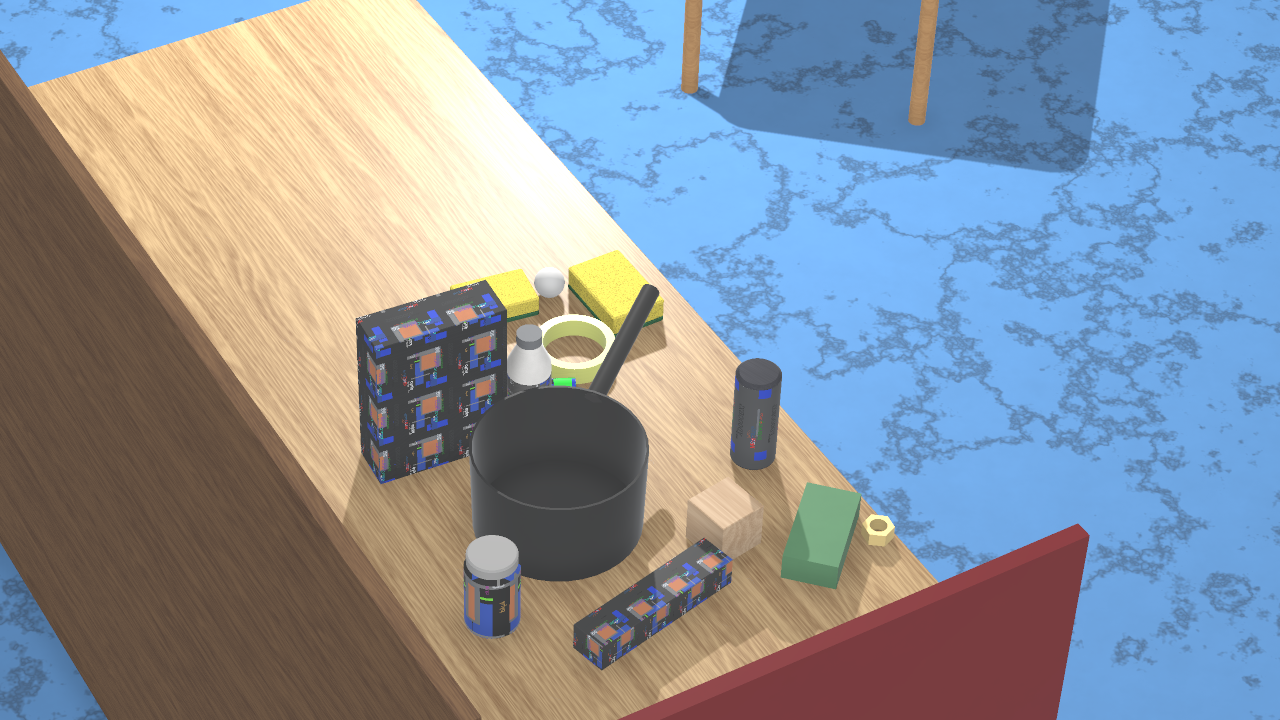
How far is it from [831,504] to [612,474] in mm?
259

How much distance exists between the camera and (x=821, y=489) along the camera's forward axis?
139.33 inches

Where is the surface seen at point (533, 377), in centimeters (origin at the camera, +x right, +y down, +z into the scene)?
(-12.2, 2.0, 357.2)

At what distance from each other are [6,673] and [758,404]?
123.2cm

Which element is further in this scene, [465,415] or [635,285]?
[635,285]

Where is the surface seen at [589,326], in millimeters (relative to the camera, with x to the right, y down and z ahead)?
(-61, -40, 3758)

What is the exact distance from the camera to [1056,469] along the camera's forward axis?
4.532 meters

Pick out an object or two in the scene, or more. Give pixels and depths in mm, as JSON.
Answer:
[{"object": "ball", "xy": [549, 282], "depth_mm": 3797}, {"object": "jar", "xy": [492, 587], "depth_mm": 3339}]

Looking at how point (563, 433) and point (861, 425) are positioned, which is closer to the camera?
point (563, 433)

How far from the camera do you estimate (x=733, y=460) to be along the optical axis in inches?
142.17

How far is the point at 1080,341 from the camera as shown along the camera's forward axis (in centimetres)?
474.1

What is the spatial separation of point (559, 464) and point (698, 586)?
0.878 feet

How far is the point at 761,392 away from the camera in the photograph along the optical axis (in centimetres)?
352.2

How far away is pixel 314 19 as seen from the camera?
4.233m

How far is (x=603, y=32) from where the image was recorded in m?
5.290

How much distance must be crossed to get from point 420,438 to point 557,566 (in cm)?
23.5

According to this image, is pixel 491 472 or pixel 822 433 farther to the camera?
pixel 822 433

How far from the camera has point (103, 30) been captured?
17.227 feet
